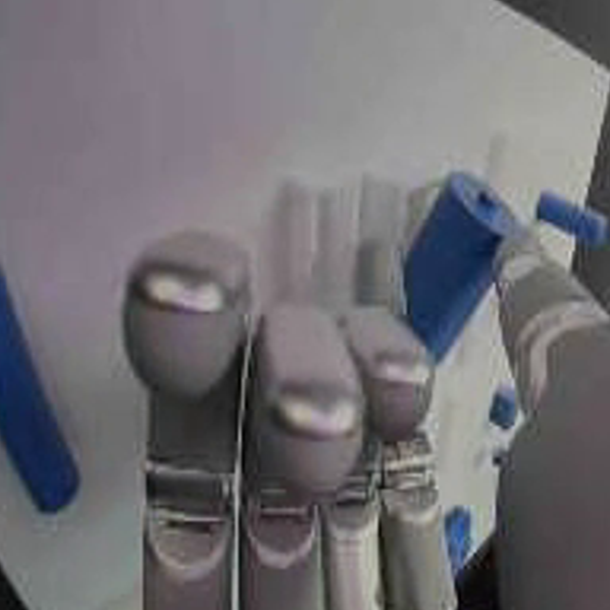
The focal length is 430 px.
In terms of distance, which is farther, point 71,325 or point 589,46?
point 589,46

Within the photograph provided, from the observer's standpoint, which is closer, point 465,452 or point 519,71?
point 519,71

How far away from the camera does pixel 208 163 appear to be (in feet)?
0.41

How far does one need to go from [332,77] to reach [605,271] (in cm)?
41.8

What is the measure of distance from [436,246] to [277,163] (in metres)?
0.07

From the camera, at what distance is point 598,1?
223mm

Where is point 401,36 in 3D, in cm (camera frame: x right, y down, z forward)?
(3.1, -8.1, 14.8)

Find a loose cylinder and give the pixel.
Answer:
(11, 386)

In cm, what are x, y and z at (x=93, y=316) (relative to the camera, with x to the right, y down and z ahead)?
(-6.0, 0.1, 11.8)

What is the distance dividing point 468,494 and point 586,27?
0.992 feet

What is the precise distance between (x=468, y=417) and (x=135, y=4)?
26.0cm

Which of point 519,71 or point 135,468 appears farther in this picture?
point 519,71

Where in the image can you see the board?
(84, 93)

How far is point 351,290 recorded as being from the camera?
17.2 cm

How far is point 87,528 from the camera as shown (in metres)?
0.13

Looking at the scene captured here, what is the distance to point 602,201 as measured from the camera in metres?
0.33

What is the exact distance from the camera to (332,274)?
0.538ft

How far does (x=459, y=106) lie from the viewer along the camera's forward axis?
0.17 m

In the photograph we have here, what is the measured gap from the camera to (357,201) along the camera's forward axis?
160 mm
